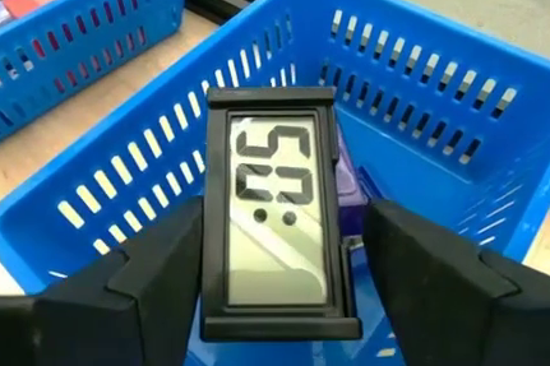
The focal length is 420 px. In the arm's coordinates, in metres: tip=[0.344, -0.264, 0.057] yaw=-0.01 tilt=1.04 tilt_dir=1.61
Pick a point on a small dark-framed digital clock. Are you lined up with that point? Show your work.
Small dark-framed digital clock: at (278, 203)
Spot straight below the gripper: (282, 208)
Error right in the image ≈ -0.001 m
Error up in the image ≈ -0.006 m
Image right, in the arm's axes = (cos(yaw), sin(yaw)) = (cos(-0.01), sin(-0.01)) = (1.000, -0.010)
Image up, in the arm's axes = (-sin(yaw), cos(yaw)) = (0.010, 1.000)
Move = error right × image right + error up × image up = -0.001 × (1.000, -0.010) + (-0.006) × (0.010, 1.000) = (-0.001, -0.006) m
Goal = tip + move = (0.344, -0.264) + (-0.001, -0.006) = (0.343, -0.270) m
Length of the move = √((-0.001)² + (-0.006)²) = 0.006 m
Lined up (within 0.02 m)? 0.006 < 0.02, so yes
